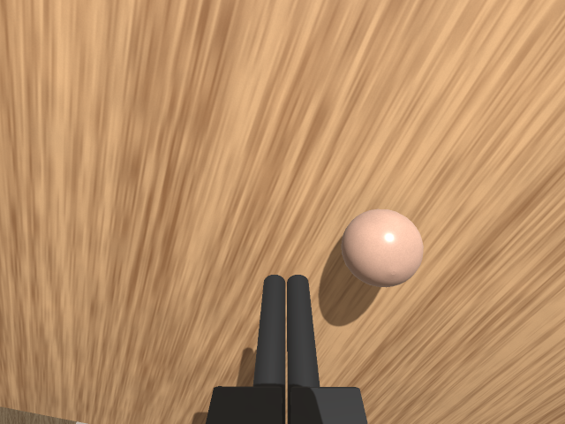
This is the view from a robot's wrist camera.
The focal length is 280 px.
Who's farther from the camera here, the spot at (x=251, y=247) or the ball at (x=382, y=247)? the spot at (x=251, y=247)
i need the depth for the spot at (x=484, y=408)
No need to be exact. 36 centimeters
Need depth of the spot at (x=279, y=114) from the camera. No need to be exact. 19 centimeters
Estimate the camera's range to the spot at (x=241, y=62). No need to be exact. 18 centimeters
